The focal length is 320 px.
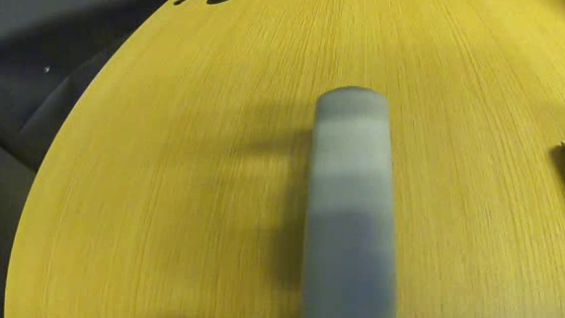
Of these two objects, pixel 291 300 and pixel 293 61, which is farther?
pixel 293 61

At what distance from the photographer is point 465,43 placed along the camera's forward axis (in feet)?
0.75

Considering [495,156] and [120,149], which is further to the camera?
[120,149]

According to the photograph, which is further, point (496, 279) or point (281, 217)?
point (281, 217)

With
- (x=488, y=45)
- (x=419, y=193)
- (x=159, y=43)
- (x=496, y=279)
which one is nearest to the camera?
(x=496, y=279)

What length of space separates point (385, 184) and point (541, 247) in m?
0.10

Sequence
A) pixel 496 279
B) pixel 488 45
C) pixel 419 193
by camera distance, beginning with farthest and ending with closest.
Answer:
pixel 488 45 → pixel 419 193 → pixel 496 279

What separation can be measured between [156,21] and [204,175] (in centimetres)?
37.2

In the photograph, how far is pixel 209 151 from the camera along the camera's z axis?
0.22 metres

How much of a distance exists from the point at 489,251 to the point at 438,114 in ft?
0.35

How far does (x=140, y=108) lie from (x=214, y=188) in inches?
5.78

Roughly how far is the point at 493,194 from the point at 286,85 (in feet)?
0.56

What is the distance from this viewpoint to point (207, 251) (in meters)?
0.17

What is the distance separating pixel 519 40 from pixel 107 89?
44.4 centimetres

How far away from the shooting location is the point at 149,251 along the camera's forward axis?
18.6cm

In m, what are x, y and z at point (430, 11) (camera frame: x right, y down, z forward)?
(0.141, -0.181, 0.270)

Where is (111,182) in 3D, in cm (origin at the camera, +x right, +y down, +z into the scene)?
(-14.3, 1.6, 23.4)

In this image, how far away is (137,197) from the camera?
8.50 inches

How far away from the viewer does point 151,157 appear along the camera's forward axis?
0.768 feet

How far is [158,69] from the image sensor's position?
31.7cm

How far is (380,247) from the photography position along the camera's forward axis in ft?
0.35

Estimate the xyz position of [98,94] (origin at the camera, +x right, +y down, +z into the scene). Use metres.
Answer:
(-0.229, -0.096, 0.335)

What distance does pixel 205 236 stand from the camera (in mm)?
181
